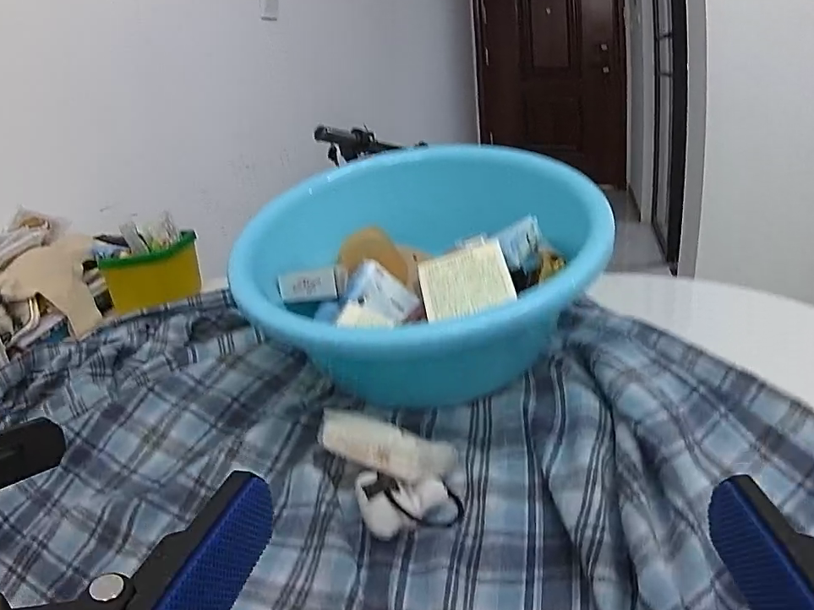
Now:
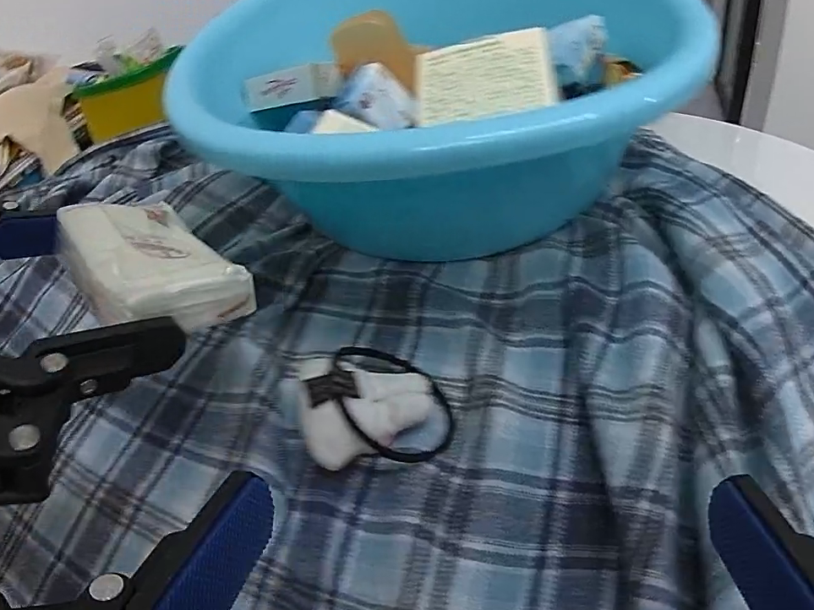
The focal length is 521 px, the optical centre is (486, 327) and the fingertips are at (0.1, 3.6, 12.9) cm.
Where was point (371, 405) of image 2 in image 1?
[408, 496]
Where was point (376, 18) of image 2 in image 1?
[375, 232]
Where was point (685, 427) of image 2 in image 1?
[611, 488]
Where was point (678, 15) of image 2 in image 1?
[588, 213]
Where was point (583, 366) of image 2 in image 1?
[543, 463]
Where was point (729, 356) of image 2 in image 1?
[637, 442]
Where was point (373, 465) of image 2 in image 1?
[412, 535]
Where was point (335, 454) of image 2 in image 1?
[387, 528]
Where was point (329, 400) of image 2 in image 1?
[380, 494]
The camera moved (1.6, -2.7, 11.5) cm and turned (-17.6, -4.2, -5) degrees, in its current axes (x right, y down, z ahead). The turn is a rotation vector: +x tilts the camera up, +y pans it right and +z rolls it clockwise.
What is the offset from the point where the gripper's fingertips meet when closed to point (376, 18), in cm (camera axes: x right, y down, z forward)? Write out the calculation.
Match in image 1: (375, 232)
Lens distortion: too large to triangulate
Estimated depth ≈ 26.2 cm
Right of the camera ≈ -6.5 cm
Down from the camera ≈ -18.2 cm
From the fingertips = (right, down, depth) − fingertips = (-6.5, -18.2, 26.2) − (0.1, 3.6, 12.9) = (-6.6, -21.8, 13.3) cm
Between the fingers? no
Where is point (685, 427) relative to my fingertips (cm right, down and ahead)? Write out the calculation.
Match in image 1: (611, 488)
Lens distortion: too large to triangulate
Estimated depth ≈ 17.8 cm
Right of the camera ≈ 7.3 cm
Down from the camera ≈ 3.6 cm
From the fingertips = (right, down, depth) − fingertips = (7.3, 3.6, 17.8) − (0.1, 3.6, 12.9) = (7.2, 0.0, 4.9) cm
Between the fingers? no
